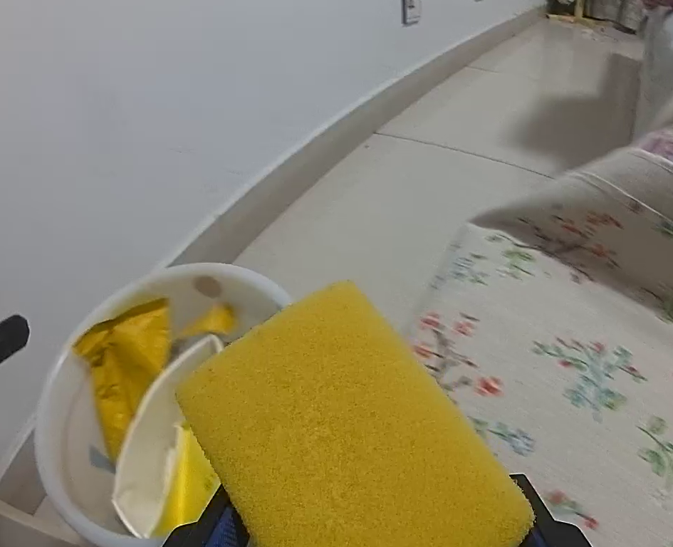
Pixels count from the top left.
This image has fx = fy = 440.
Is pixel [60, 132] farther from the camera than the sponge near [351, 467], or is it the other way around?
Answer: pixel [60, 132]
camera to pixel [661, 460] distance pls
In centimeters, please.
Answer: 14.0cm
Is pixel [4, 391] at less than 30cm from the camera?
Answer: no
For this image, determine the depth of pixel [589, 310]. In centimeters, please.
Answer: 20.0cm
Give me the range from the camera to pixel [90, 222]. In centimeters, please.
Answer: 52.3cm
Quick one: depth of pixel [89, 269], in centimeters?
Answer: 53.9cm
